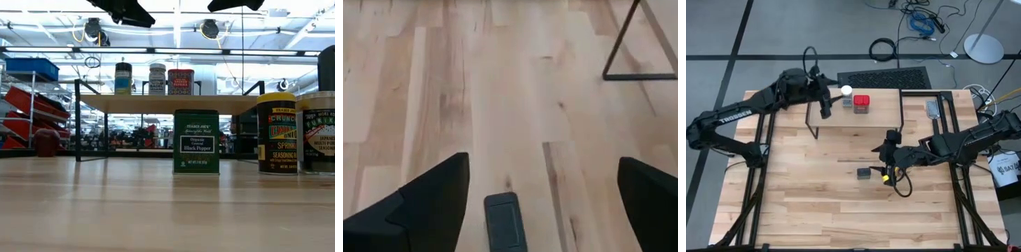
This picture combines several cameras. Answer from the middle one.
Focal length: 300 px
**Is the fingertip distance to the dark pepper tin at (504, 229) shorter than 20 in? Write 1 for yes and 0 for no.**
1

